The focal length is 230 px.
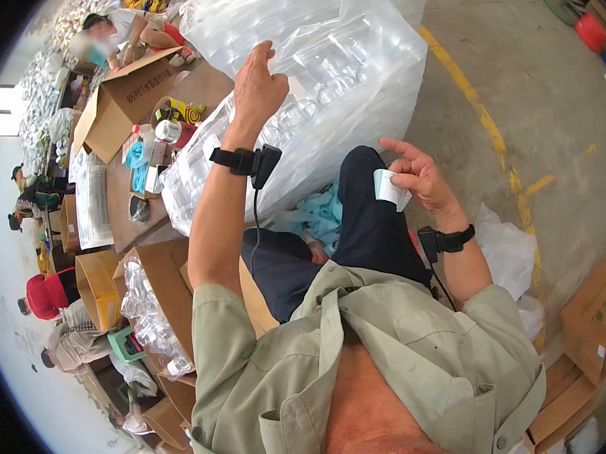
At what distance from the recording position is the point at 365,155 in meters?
0.555

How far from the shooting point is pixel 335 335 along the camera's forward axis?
232 millimetres

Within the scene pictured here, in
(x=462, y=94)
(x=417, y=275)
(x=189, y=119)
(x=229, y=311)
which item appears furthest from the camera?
(x=462, y=94)

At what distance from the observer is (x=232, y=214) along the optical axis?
31.9cm

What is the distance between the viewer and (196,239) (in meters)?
0.306

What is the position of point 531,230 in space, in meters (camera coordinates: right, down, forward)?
(1.113, 0.023, 0.730)

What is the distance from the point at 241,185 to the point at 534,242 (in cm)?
110.2

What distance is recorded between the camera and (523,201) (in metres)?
0.745

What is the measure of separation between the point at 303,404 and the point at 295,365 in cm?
8.9

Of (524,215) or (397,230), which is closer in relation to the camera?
(397,230)

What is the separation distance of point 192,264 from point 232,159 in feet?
0.530

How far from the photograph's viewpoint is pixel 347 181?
0.578 metres

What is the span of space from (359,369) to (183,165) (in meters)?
0.511

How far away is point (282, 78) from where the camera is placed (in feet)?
0.990

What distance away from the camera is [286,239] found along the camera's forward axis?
852mm

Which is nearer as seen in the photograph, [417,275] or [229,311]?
[229,311]

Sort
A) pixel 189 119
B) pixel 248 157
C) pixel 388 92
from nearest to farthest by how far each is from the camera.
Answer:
pixel 248 157, pixel 388 92, pixel 189 119

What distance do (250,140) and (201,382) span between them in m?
0.321

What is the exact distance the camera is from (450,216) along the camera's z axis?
1.148 ft

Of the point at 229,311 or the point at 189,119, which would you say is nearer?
the point at 229,311

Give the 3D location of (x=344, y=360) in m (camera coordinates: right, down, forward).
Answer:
(0.047, 0.165, 0.250)

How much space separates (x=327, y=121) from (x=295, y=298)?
42.9cm

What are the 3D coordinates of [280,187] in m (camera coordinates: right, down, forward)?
(-0.045, -0.079, 0.465)
